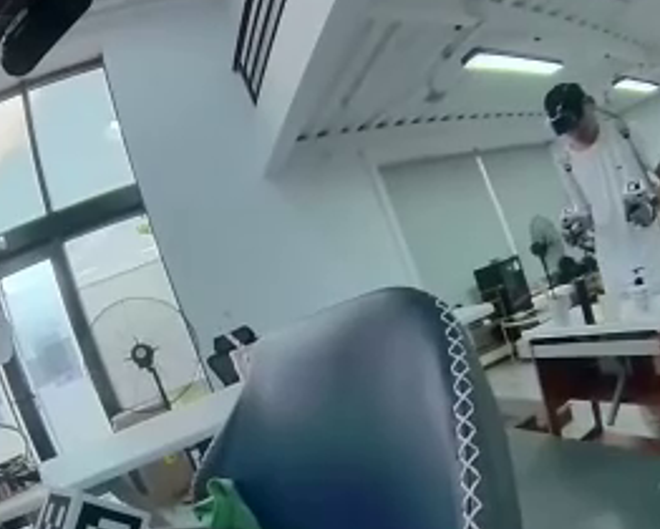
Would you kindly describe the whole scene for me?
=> The view is a tilted one of a white-walled room with tall windows on the left and lit ceiling lights at the upper right. A dark, stitched chair back fills much of the foreground, with a white table behind it and something green at the bottom. On the right, someone in light clothing and a dark cap stands behind another table, with a fan in the background.
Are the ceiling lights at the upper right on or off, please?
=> They are on.
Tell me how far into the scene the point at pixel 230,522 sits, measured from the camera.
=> Depth: 1.1 feet.
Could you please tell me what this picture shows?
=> It shows a tilted view of a bright indoor workspace, with a dark chair back with white cross-stitching in front and a person in a black cap standing near a table.
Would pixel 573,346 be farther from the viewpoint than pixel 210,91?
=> no
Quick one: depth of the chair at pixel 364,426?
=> About 0.7 feet.
